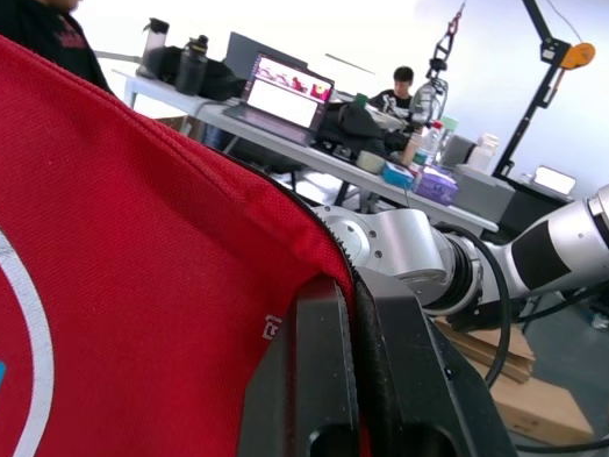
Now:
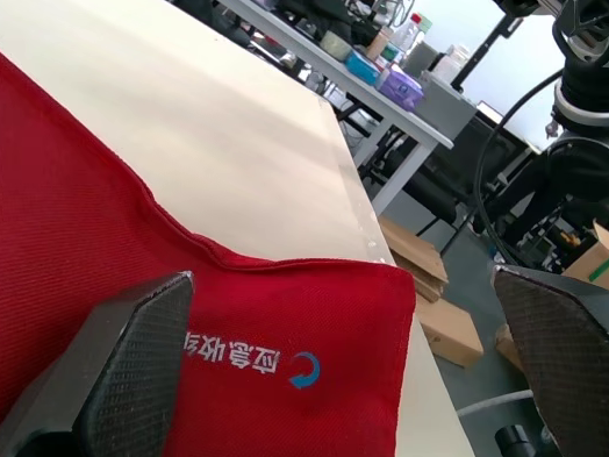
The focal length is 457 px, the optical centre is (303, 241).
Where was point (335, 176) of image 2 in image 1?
hidden
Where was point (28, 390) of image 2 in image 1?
on the gripper
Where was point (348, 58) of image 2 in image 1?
[383, 171]
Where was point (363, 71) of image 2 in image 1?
[398, 179]
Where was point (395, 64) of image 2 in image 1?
[427, 166]
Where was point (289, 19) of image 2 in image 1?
[327, 147]
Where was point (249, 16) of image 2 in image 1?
[292, 154]
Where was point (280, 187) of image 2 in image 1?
hidden
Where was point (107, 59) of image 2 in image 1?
hidden
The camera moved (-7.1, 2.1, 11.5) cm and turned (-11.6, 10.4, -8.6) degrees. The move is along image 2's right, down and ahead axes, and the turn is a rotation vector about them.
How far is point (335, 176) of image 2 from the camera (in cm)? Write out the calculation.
In image 1: hidden, so can't triangulate
Depth by eye ≈ 40.0 cm
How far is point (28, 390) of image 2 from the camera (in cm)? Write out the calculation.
In image 1: it moves with the camera, so can't triangulate
Depth by eye ≈ 6.1 cm
